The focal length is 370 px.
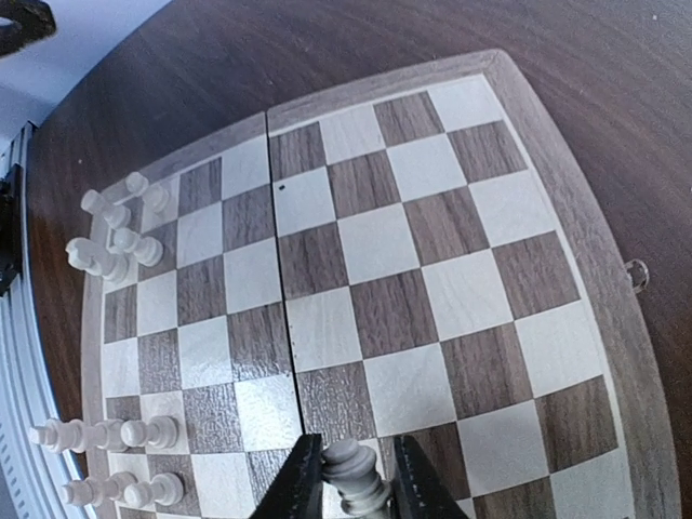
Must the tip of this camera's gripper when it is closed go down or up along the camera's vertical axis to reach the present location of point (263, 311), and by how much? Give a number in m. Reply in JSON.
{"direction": "up", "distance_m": 0.031}

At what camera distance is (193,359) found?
0.507 ft

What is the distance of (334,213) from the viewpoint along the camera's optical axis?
162 millimetres

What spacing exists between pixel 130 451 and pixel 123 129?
274 millimetres

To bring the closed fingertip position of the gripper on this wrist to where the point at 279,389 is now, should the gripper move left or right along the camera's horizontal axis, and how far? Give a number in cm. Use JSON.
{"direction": "left", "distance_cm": 3.1}

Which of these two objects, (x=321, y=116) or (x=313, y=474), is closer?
(x=313, y=474)

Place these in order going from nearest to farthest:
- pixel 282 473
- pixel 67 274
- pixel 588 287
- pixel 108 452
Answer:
pixel 282 473, pixel 588 287, pixel 108 452, pixel 67 274

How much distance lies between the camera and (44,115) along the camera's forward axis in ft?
1.214

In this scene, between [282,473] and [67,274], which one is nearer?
[282,473]

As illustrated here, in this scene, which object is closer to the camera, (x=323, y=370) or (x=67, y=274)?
(x=323, y=370)

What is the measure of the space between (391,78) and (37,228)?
360 millimetres

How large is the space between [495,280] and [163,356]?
15.5 cm

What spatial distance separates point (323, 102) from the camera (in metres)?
0.189

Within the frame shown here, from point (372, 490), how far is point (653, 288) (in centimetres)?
15.7

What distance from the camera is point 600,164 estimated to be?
0.163m

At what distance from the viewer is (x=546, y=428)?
0.362 ft

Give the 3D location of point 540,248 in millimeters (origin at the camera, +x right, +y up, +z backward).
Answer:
(76, 3, -134)

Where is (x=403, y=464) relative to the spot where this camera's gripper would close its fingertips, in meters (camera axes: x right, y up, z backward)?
(0.011, 0.005, 0.015)

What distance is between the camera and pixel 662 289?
0.439 ft

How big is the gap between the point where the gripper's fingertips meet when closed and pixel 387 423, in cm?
3.6

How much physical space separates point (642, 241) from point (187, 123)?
1.015 feet

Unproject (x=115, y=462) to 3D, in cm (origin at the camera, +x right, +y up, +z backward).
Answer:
(-12.6, -10.9, -14.6)

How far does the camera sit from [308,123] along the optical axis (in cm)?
18.5

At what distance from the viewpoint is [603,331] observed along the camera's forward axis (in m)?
0.117

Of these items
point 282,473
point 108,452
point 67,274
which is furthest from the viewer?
point 67,274

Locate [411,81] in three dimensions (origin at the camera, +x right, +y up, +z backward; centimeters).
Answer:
(3.2, 9.4, -18.0)

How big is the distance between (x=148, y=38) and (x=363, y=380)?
1.499 ft
